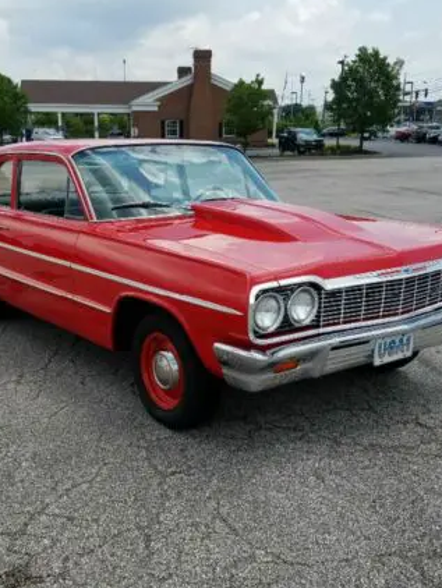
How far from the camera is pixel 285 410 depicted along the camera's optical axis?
4.18m

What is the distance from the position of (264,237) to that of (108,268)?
917 millimetres

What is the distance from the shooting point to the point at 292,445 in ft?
12.2

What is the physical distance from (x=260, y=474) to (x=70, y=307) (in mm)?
1753

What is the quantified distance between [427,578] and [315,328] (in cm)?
130

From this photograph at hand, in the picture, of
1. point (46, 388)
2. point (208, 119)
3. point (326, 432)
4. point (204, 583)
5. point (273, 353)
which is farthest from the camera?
point (208, 119)

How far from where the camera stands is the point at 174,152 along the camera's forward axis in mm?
4983

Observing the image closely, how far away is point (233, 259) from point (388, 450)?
1.33 metres

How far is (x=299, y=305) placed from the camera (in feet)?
11.0

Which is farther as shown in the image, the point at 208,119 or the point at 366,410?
the point at 208,119

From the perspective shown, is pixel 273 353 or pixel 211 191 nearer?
pixel 273 353

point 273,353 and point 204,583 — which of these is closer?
point 204,583

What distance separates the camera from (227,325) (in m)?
3.27

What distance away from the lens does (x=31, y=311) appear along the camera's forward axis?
5025 millimetres

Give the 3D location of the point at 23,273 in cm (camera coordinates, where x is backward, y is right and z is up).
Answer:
(-494, -142, 14)

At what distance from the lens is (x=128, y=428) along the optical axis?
3935 millimetres

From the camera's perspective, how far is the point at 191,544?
2828 millimetres

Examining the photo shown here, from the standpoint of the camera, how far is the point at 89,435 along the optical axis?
385 centimetres

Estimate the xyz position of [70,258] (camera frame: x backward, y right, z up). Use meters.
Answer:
(-4.33, -0.94, 0.22)

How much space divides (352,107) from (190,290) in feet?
133

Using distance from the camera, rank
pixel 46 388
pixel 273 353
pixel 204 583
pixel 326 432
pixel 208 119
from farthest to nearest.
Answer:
pixel 208 119, pixel 46 388, pixel 326 432, pixel 273 353, pixel 204 583

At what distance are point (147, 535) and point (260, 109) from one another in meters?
42.0

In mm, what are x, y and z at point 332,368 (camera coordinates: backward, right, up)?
(-3490, 561, -377)
